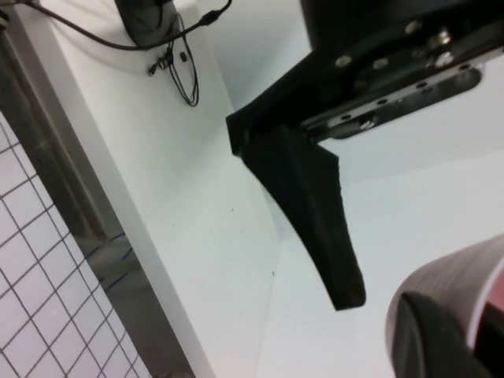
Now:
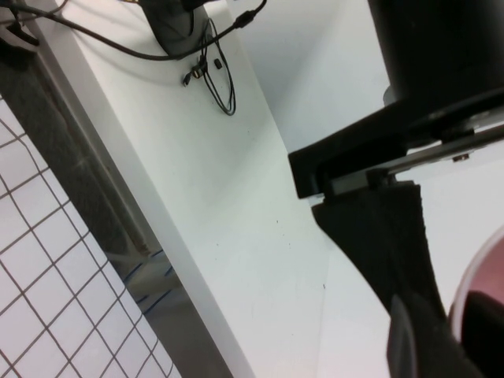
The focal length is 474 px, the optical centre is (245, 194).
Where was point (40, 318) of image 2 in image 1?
[6, 278]
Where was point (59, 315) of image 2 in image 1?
[23, 277]
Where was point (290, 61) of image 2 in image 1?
[254, 59]
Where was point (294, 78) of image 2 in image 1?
[257, 75]
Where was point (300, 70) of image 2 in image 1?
[263, 69]
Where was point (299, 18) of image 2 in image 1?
[265, 19]
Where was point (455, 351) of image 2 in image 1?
on the gripper
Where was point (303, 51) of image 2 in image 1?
[267, 51]
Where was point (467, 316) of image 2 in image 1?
on the gripper
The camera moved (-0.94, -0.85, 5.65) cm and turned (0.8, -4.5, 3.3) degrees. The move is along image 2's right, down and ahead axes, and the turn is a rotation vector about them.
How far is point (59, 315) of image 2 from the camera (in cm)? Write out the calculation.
In image 1: (23, 277)
Lens distortion: small
With the camera's turn undone = (23, 277) rotated by (-0.8, 4.5, -3.3) degrees = (71, 292)
Parallax in y = 292 - 315 = -23 px
Pixels from centre = 292 - 194 = 98 px
Depth = (focal length · move down - pixels from centre · move ahead) / parallax = (474 · (-0.85) - 98 · 5.65) / (-23) = (-402.9 - 553.7) / (-23) = -956.6 / (-23) = 41.6 cm
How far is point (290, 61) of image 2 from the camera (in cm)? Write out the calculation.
In image 1: (254, 59)
Lens distortion: small
With the camera's turn undone = (254, 59) rotated by (-0.8, 4.5, -3.3) degrees = (284, 64)
Parallax in x = 284 - 290 = -6 px, too small to triangulate
Estimated depth ≈ 105.5 cm
